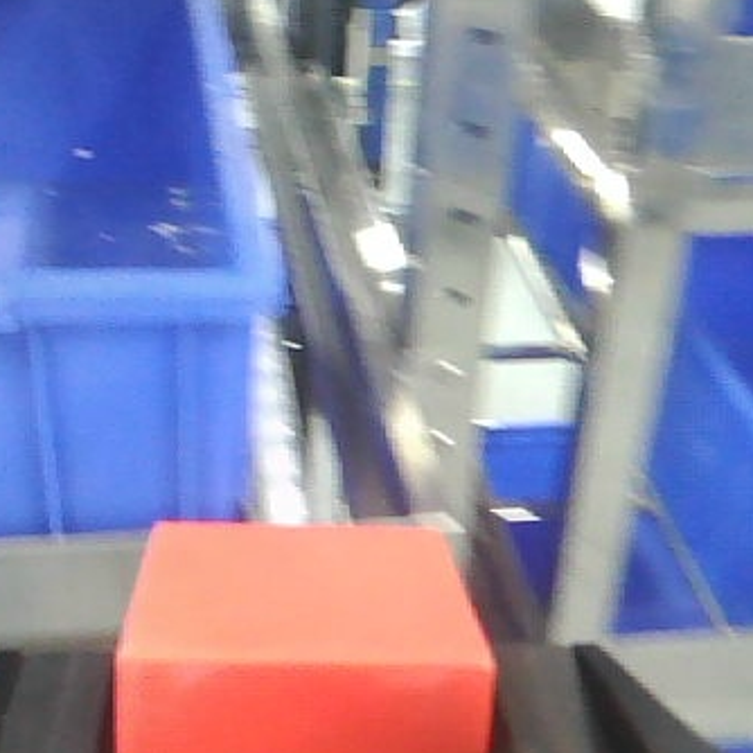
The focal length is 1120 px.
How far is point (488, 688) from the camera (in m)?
0.099
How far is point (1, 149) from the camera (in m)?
0.900
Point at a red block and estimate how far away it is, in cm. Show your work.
Location: (307, 672)
Edge pixels: (117, 746), (485, 750)
Size in pixels = sqrt((485 - 117)^2 + (750 - 746)^2) = 368 px
Actual size: about 3.3 cm
Distance = focal length * actual size / size in pixels = 1120 * 3.3 / 368 = 10.0 cm
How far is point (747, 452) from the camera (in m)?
0.885
